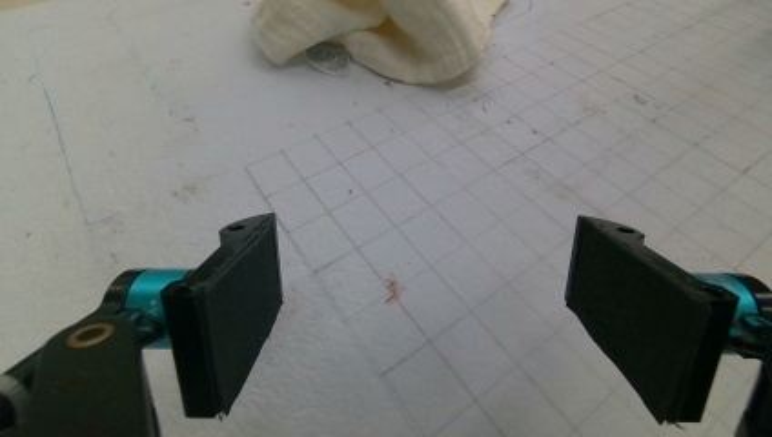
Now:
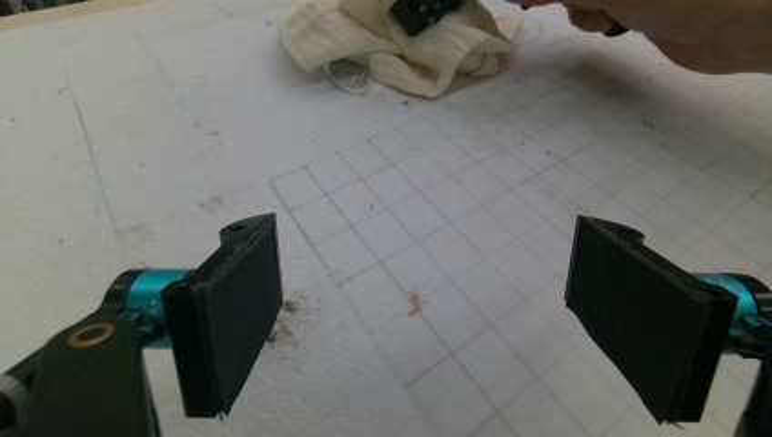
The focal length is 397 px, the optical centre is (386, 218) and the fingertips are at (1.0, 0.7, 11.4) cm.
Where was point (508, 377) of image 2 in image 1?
[487, 364]
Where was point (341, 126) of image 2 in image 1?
[319, 109]
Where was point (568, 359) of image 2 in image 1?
[550, 344]
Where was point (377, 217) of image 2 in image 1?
[356, 202]
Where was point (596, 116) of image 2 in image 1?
[585, 92]
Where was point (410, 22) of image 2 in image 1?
out of view
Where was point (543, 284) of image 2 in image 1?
[526, 268]
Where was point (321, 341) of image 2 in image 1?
[295, 331]
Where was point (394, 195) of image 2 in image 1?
[373, 179]
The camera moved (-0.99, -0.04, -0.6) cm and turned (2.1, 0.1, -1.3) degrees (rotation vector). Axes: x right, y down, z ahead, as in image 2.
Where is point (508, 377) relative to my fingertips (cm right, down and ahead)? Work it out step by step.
In image 1: (487, 364)
Lens distortion: small
Without the rotation = (487, 364) rotated by (-2.1, -0.1, 1.3) degrees = (484, 383)
Shift in x = 484 − 508 = -24 px
Pixels from centre = 484 − 386 = 98 px
Depth = (focal length × move right − pixels from centre × move ahead) ÷ shift = (397 × (-0.99) − 98 × (-0.6)) ÷ (-24) = (-393.03 − (-58.8)) ÷ (-24) = -334.23 ÷ (-24) = 13.9 cm
Right of the camera = (x − centre x) × depth ÷ focal length = (508 − 386) × 13.9 ÷ 397 = 4.3 cm
Down from the camera = (y − centre y) × depth ÷ focal length = (377 − 218) × 13.9 ÷ 397 = 5.6 cm
Offset = (right, down, depth) − fingertips = (4.3, 5.6, 13.9) − (1.0, 0.7, 11.4) = (3.3, 4.9, 2.5) cm
Between the fingers? no
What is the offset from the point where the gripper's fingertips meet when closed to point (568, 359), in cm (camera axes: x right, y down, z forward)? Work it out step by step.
In image 1: (550, 344)
Lens distortion: small
Without the rotation = (550, 344) rotated by (-2.1, -0.1, 1.3) degrees = (548, 364)
Shift in x = 548 − 568 = -20 px
Pixels from centre = 548 − 386 = 162 px
Depth = (focal length × move right − pixels from centre × move ahead) ÷ shift = (397 × (-0.99) − 162 × (-0.6)) ÷ (-20) = (-393.03 − (-97.2)) ÷ (-20) = -295.83 ÷ (-20) = 14.8 cm
Right of the camera = (x − centre x) × depth ÷ focal length = (568 − 386) × 14.8 ÷ 397 = 6.8 cm
Down from the camera = (y − centre y) × depth ÷ focal length = (359 − 218) × 14.8 ÷ 397 = 5.3 cm
Offset = (right, down, depth) − fingertips = (6.8, 5.3, 14.8) − (1.0, 0.7, 11.4) = (5.8, 4.6, 3.4) cm
Between the fingers? no
